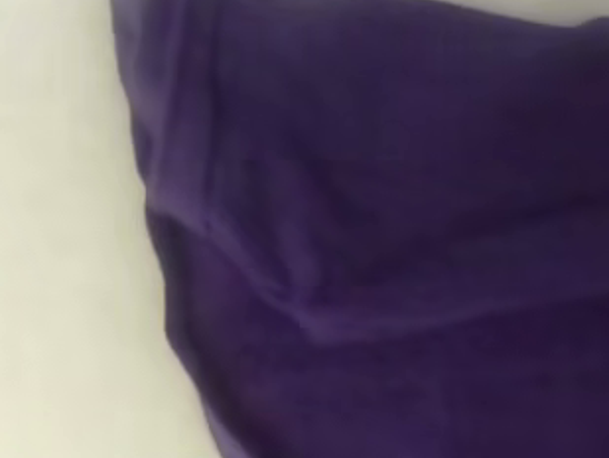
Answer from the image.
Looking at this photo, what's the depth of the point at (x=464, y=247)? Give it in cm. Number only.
26.1
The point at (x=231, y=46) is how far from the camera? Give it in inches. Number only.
10.5
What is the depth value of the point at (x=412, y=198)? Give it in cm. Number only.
26.3
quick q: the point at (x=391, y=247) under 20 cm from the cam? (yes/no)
no
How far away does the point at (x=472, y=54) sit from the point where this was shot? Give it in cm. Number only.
30.5
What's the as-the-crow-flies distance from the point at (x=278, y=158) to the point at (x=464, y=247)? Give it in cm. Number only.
8.0
